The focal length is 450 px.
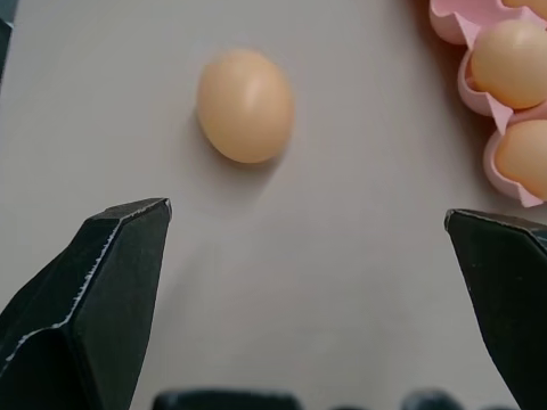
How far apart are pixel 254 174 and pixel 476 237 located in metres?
0.113

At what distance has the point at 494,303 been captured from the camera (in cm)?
8.3

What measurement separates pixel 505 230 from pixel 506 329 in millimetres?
17

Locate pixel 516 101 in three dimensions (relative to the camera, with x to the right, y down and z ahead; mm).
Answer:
(121, -51, 219)

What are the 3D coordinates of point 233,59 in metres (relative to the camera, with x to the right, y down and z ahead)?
(-0.016, -0.058, 0.176)

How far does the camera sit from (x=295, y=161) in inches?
7.77

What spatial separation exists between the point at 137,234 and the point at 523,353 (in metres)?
0.069

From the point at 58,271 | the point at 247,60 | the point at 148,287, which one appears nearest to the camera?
the point at 58,271

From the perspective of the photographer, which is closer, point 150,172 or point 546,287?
point 546,287

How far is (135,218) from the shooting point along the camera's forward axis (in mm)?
81

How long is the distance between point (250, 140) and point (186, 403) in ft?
0.428

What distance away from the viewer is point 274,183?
191 mm

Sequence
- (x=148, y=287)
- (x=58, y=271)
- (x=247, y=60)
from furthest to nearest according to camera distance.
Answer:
(x=247, y=60), (x=148, y=287), (x=58, y=271)

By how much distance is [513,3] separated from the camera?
23.4cm

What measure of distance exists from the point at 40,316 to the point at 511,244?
0.074 m

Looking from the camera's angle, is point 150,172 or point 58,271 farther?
point 150,172

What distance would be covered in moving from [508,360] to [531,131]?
0.169 metres

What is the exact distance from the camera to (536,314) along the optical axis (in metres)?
0.071

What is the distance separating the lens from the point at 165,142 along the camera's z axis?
184 millimetres

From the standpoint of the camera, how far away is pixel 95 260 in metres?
0.066

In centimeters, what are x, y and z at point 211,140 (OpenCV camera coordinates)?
(-2.4, -2.6, 17.8)

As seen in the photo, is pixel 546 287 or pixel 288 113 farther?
pixel 288 113

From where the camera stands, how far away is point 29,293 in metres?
0.062
